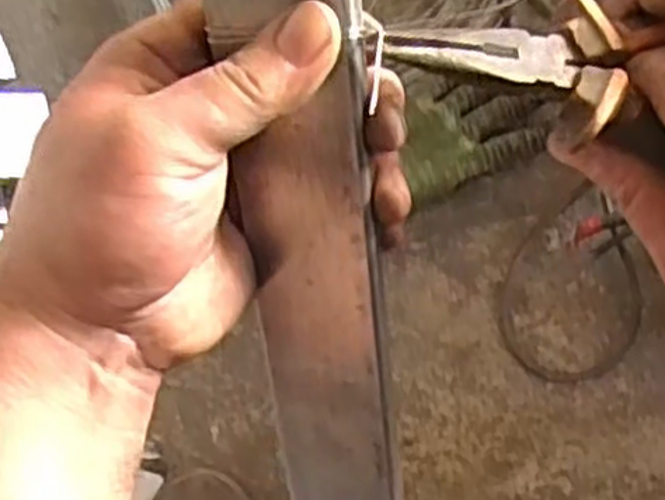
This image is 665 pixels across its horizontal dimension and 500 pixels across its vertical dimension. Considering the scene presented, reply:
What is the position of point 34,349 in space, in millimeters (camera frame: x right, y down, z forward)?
(-91, 30, 296)

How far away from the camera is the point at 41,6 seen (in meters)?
0.950

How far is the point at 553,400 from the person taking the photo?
2.662 ft

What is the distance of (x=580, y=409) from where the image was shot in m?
0.807

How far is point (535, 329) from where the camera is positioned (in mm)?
825

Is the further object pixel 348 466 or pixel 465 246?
pixel 465 246

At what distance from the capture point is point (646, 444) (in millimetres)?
792

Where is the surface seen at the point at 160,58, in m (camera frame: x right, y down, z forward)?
(-0.054, -0.060, 0.313)

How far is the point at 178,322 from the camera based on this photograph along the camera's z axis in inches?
12.44

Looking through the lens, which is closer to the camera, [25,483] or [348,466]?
[25,483]

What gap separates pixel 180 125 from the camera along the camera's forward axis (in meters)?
0.284

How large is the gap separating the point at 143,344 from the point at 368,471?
0.118m

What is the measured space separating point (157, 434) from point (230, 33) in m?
0.604

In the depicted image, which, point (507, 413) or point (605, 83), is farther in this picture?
point (507, 413)

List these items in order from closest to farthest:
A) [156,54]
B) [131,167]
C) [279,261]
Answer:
1. [131,167]
2. [156,54]
3. [279,261]

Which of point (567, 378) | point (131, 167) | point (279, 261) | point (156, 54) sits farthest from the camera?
point (567, 378)

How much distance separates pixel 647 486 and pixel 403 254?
0.284m

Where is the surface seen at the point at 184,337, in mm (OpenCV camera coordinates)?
(-49, 29, 319)

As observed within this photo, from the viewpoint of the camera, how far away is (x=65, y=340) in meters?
0.299

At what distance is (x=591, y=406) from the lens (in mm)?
806

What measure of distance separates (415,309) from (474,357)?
0.066 m

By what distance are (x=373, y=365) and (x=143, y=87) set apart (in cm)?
12.9

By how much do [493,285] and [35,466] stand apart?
0.586 metres
